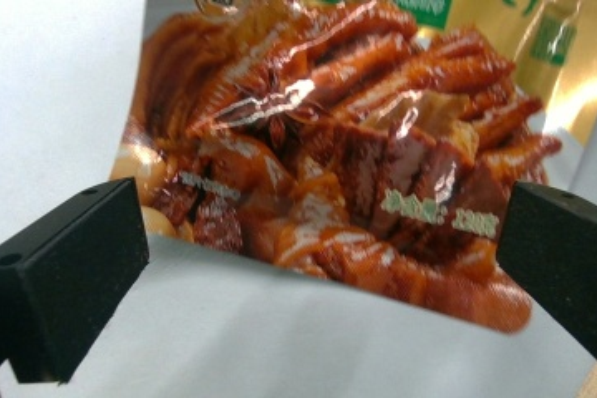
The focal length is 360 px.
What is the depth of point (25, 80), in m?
0.178
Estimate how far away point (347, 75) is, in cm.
14.5
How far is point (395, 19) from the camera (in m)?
0.148
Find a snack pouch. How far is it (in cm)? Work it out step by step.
Pixel: (342, 125)
Edge pixels: (143, 46), (572, 167)
Apparent span = √((572 - 143)² + (167 - 46)²) = 446 px
Actual span ≈ 19.2 cm
Distance = focal length · actual span / apparent span = 360 · 19.2 / 446 = 15.5 cm
